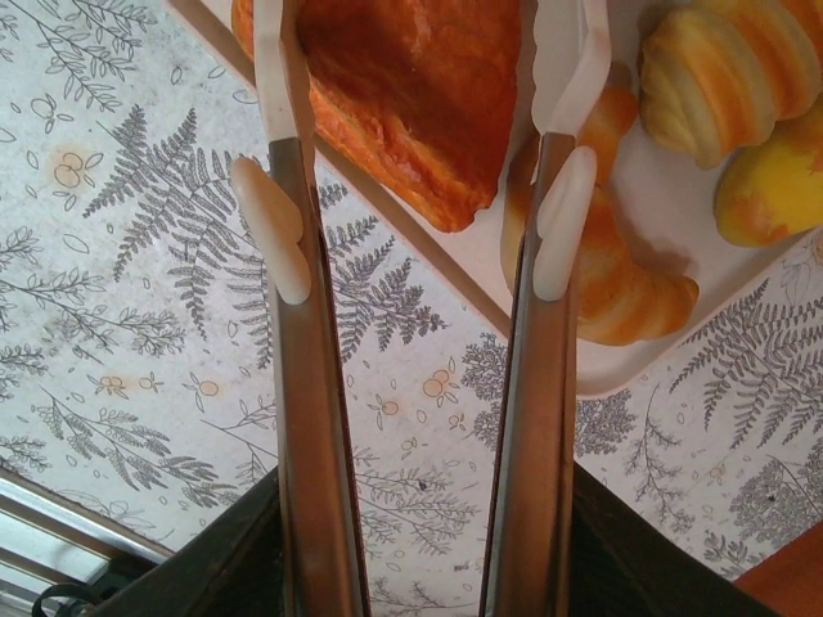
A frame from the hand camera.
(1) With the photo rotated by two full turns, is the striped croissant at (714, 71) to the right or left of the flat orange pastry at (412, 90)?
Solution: right
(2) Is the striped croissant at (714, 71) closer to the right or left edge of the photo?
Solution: right
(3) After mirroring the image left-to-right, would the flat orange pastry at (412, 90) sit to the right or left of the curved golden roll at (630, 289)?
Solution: right
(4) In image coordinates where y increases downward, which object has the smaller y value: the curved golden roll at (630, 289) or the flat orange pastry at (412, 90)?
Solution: the flat orange pastry
